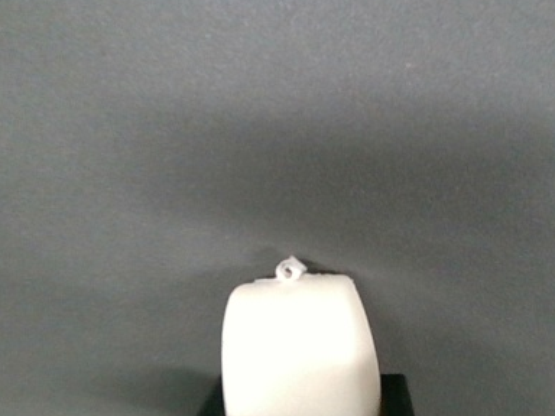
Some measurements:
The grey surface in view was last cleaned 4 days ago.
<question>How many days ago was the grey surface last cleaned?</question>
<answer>4 days ago</answer>
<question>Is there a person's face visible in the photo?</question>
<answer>No, no person's face is visible in the photo.</answer>
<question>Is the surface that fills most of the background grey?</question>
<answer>Yes, the background surface is grey.</answer>
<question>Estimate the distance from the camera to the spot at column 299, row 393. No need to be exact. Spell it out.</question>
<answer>Thirteen centimetres</answer>
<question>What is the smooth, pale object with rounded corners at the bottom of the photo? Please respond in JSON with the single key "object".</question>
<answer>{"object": "a smooth white piece with rounded corners, possibly a gripper fingertip"}</answer>
